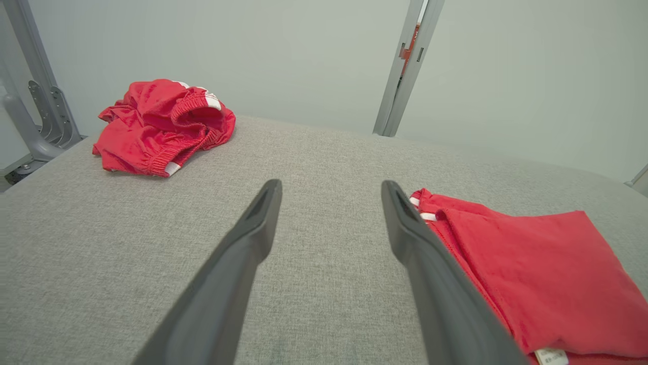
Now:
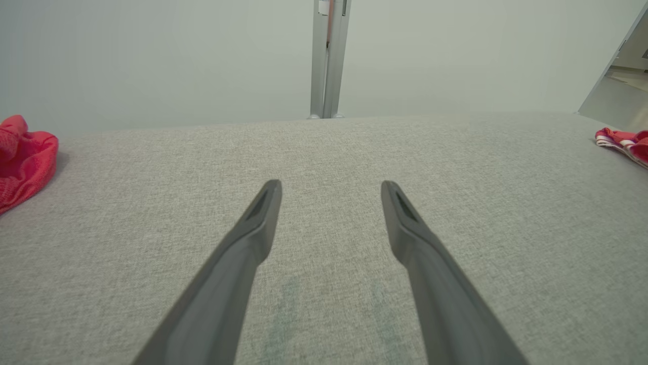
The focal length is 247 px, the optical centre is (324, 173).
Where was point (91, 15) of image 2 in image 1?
[237, 33]
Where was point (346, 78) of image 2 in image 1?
[408, 110]
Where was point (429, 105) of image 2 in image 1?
[477, 145]
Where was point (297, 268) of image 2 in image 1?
[369, 208]
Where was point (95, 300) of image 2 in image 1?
hidden
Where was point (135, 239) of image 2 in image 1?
[285, 175]
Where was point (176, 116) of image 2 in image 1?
[271, 114]
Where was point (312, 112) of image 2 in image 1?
[374, 131]
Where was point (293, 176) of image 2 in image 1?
[368, 166]
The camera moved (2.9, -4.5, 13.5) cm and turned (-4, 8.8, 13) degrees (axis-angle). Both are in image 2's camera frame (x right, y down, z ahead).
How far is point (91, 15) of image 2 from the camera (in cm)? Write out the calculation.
Same point in image 1: (237, 33)
Lens distortion: too large to triangulate
Depth ≈ 41.8 cm
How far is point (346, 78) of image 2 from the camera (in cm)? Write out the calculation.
Same point in image 1: (408, 110)
Lens distortion: small
Corrected for the turn = (408, 110) rotated by (4, -8.8, -13) degrees = (351, 81)
Parallax in x = 351 - 346 = 5 px, too small to triangulate
Depth ≈ 61.3 cm
